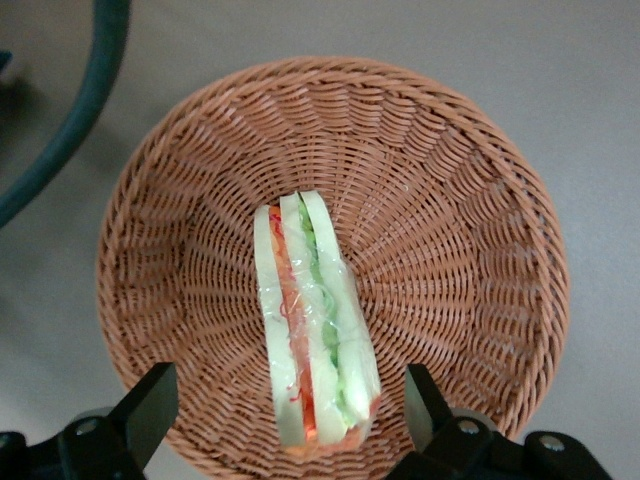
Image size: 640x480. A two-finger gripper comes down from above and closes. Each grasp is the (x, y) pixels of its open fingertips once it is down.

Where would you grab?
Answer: [[244, 344], [401, 349]]

